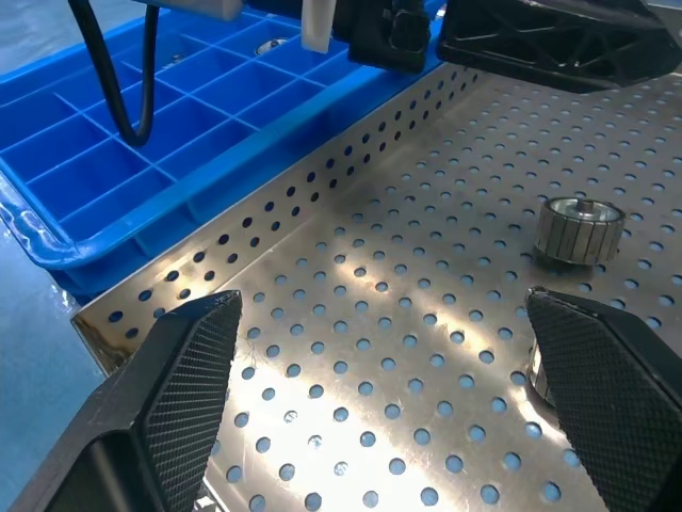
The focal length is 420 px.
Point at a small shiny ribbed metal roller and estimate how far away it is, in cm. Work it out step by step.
Location: (579, 229)
Edge pixels: (573, 263), (586, 199)
Size in pixels = sqrt((586 - 573)^2 + (263 - 199)^2) = 65 px
Real size: about 3.2 cm
Distance = focal length * real size / size in pixels = 420 * 3.2 / 65 = 20.7 cm
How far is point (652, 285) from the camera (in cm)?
20.8
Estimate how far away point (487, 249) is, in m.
0.232
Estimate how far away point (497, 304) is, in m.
0.209
